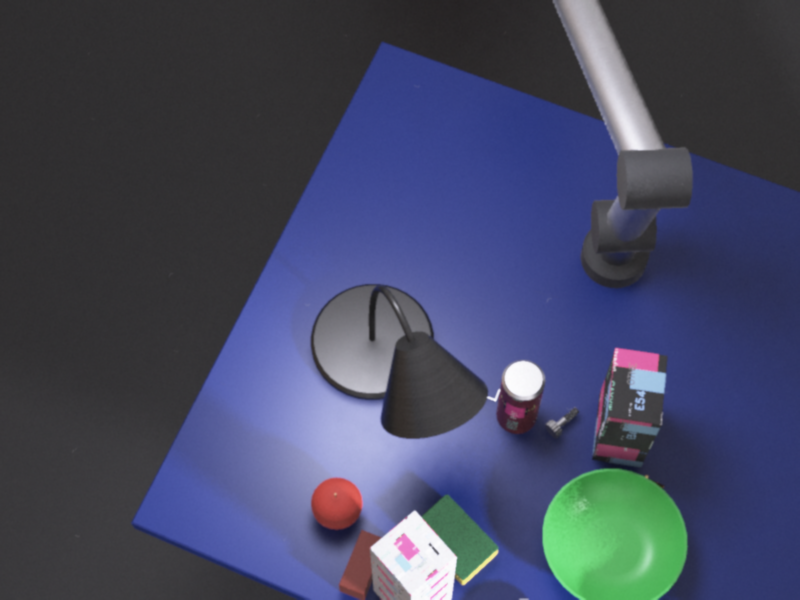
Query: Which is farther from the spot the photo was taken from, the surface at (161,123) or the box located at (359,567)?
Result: The surface at (161,123) sits farther back.
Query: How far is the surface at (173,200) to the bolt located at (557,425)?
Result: It comes to 1.12 metres.
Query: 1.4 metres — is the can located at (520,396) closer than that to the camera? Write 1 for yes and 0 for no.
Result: 0
